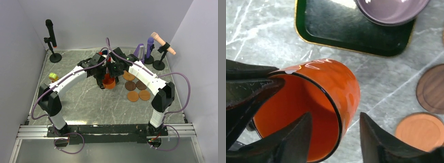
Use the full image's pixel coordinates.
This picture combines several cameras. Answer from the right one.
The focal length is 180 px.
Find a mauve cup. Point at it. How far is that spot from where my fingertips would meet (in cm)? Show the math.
Where the fingertips would meet: pixel (335, 115), depth: about 14.9 cm
Mauve cup: pixel (393, 1), depth: about 26.5 cm
Forward = object depth - fingertip depth = 26.5 - 14.9 = 11.6 cm
Right of the fingertips: about 8.2 cm
Down from the fingertips: about -15.6 cm
Straight-line distance = sqrt(forward^2 + right^2 + down^2) = sqrt(11.6^2 + 8.2^2 + (-15.6)^2) = 21.1 cm
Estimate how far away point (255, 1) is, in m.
0.30
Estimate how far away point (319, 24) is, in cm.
29.7
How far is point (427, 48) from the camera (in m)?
0.29
